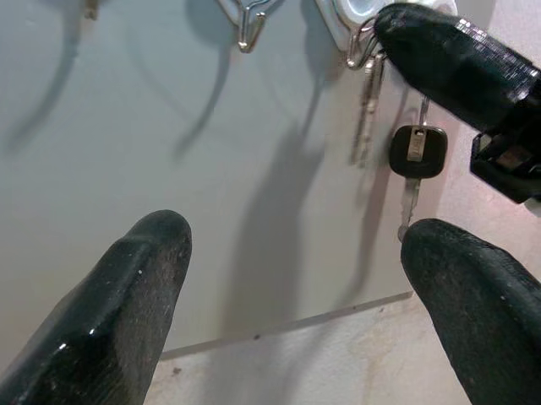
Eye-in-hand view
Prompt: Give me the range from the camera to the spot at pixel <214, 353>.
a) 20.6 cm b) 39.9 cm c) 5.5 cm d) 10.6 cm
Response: a

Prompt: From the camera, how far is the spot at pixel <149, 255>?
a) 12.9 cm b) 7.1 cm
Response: b

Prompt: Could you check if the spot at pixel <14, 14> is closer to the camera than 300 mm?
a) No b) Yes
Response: b

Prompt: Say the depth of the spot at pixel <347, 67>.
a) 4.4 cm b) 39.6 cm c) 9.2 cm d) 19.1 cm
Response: d

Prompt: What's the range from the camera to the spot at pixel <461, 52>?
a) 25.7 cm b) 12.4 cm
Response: b

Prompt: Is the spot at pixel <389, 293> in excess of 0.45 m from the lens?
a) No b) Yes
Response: a

